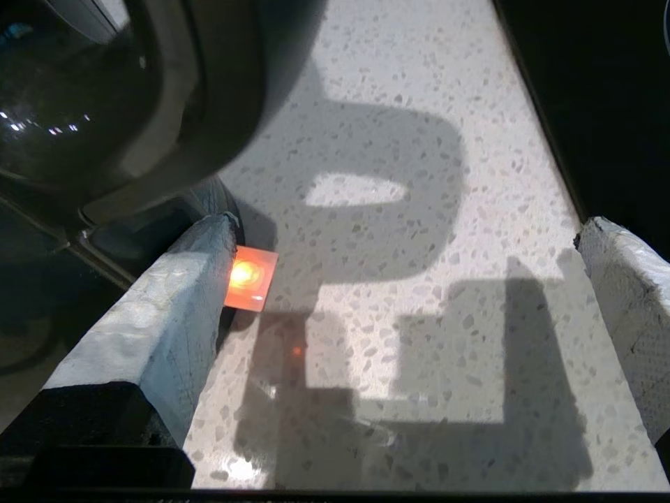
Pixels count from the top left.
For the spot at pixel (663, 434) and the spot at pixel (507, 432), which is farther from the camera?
The more distant is the spot at pixel (507, 432).

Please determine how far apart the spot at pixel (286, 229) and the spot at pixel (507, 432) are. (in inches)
Close to 4.3 inches.

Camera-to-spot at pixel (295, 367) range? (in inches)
The camera is 6.1 inches from the spot at pixel (295, 367).

